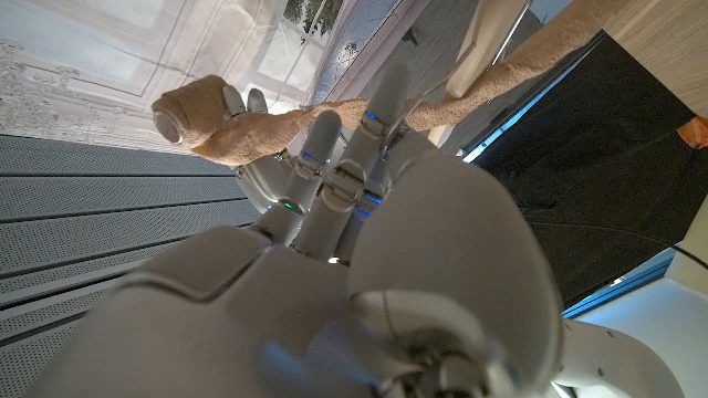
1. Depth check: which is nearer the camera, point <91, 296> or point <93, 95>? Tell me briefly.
Point <93, 95> is closer.
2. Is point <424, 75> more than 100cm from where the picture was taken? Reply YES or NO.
YES
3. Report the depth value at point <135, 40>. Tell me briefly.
It's about 39.5cm away.
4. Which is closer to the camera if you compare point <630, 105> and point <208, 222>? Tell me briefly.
point <630, 105>
